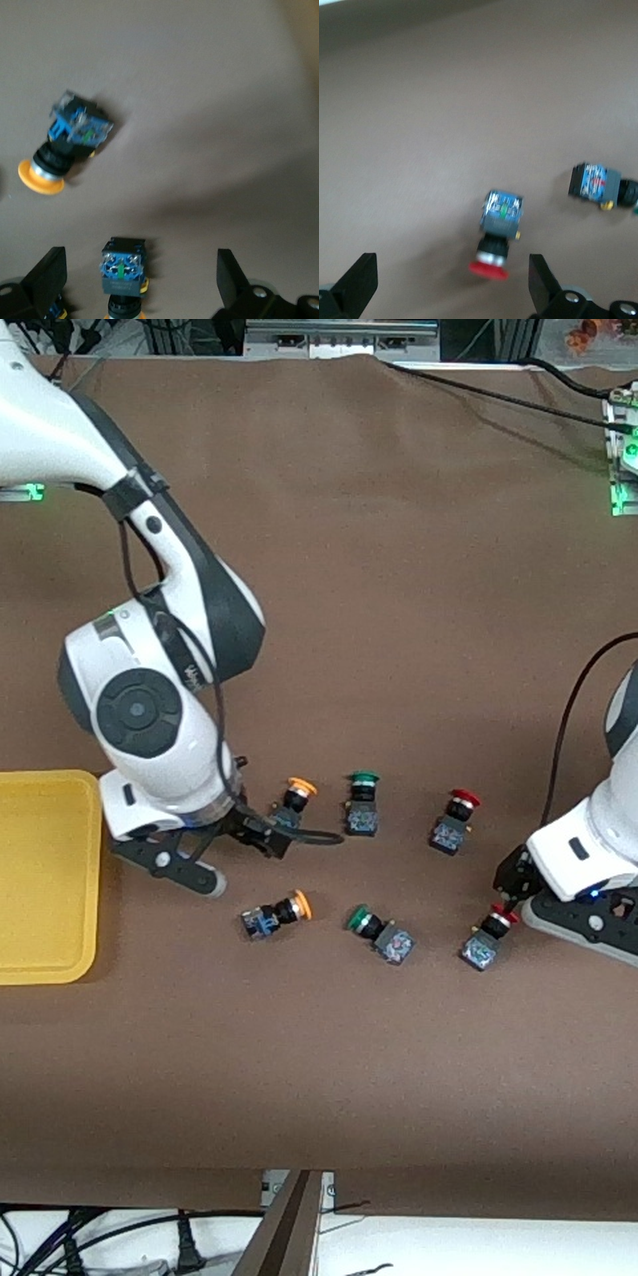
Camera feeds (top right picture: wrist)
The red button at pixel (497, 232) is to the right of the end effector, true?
Yes.
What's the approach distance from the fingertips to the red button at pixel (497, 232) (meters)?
Roughly 0.077 m.
